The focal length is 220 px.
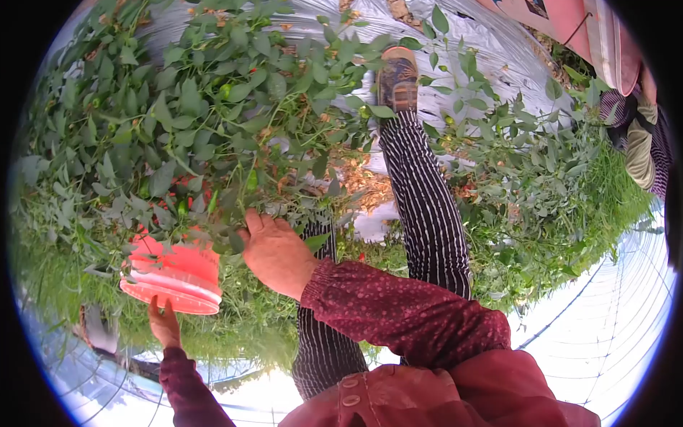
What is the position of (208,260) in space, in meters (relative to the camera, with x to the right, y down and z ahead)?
(-0.339, 0.119, 0.482)

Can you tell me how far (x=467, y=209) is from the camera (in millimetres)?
609

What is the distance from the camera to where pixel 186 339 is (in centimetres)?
149.8

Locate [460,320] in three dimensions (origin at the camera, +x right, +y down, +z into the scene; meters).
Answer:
(0.119, 0.107, 0.180)

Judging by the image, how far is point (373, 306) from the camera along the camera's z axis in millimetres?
205

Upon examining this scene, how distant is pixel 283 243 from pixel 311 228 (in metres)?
0.331

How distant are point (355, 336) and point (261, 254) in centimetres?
14.7

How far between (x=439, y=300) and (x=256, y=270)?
219mm

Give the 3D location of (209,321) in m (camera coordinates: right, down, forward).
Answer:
(-0.892, 0.723, 1.179)

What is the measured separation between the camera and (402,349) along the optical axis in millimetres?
199

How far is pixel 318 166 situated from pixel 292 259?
287 millimetres

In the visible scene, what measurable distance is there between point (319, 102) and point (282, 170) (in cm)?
16.2

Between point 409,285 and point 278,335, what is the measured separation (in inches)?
64.48

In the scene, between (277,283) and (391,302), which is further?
(277,283)

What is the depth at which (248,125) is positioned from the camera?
0.757ft

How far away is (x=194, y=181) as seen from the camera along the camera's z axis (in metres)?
0.253

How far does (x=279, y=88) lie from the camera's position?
0.807 ft

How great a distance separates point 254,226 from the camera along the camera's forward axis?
0.283 metres

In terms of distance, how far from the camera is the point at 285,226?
0.982 ft
